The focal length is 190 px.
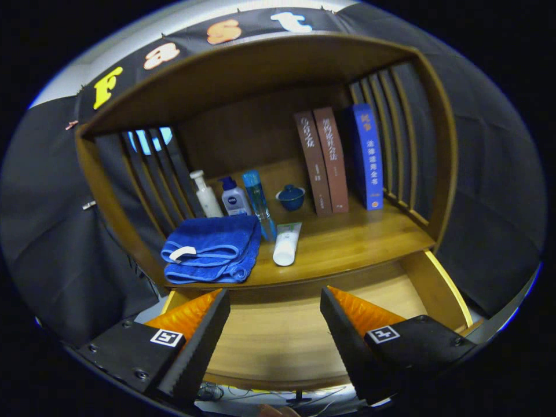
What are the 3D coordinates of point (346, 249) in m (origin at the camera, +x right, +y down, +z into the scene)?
(0.121, 0.082, 0.311)

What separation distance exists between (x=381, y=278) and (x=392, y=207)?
7.50 inches

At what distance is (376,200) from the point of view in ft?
1.282

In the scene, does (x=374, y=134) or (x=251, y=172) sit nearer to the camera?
(x=374, y=134)

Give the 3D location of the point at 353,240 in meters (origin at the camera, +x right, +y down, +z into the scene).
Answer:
(0.141, 0.066, 0.331)

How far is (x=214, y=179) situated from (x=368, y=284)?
0.543m

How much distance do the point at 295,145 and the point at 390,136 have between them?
0.265m

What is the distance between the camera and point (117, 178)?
799mm

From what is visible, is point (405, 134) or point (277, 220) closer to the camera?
point (405, 134)

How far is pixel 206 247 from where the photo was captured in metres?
0.318

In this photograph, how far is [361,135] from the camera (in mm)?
321

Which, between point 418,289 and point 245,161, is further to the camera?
point 245,161

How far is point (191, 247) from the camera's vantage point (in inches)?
12.91

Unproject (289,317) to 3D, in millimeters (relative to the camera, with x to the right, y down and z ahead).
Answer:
(24, 248, 321)

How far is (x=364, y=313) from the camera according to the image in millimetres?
88

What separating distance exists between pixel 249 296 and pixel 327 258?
0.220 metres

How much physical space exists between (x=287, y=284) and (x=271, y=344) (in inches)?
6.02

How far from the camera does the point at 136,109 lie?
0.647 feet

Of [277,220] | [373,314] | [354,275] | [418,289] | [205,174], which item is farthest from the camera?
[205,174]

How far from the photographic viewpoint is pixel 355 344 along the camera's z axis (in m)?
0.058

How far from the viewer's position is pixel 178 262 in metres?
0.299

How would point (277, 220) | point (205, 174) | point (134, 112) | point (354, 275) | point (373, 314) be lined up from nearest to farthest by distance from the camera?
point (373, 314) → point (134, 112) → point (354, 275) → point (277, 220) → point (205, 174)

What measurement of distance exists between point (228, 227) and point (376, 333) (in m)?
0.338
